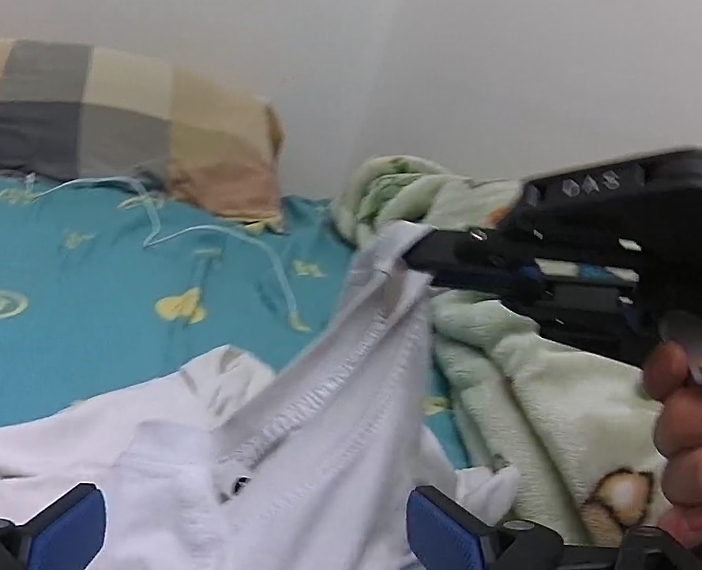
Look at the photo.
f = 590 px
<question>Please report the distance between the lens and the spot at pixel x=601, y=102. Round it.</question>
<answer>Close to 96 centimeters.</answer>
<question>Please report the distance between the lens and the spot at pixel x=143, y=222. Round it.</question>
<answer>Close to 83 centimeters.</answer>
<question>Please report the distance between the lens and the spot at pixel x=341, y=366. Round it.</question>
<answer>Close to 26 centimeters.</answer>
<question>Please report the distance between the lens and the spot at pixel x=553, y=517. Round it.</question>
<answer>Close to 39 centimeters.</answer>
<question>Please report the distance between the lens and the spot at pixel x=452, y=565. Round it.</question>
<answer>Close to 11 centimeters.</answer>
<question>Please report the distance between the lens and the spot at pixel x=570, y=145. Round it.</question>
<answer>Close to 102 centimeters.</answer>
